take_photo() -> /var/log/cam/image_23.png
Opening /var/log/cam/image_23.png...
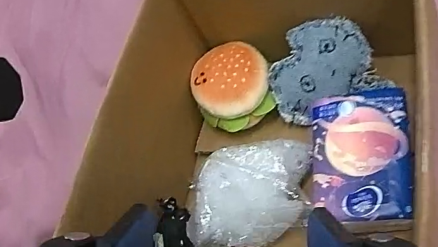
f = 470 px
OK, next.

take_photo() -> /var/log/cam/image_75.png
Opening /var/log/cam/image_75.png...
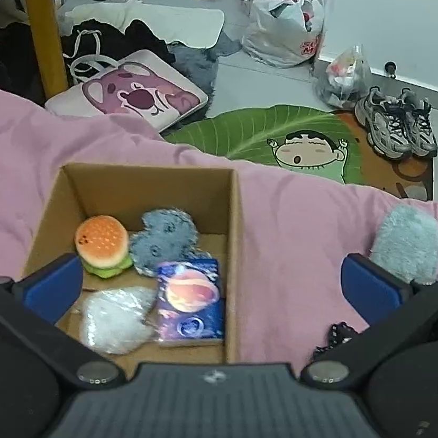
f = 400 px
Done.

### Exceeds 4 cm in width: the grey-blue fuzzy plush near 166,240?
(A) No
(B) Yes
(B)

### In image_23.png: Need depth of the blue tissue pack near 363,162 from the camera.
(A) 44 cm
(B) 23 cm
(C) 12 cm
(B)

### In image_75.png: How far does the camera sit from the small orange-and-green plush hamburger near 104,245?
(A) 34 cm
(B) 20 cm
(A)

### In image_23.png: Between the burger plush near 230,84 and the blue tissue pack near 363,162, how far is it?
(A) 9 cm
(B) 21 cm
(A)

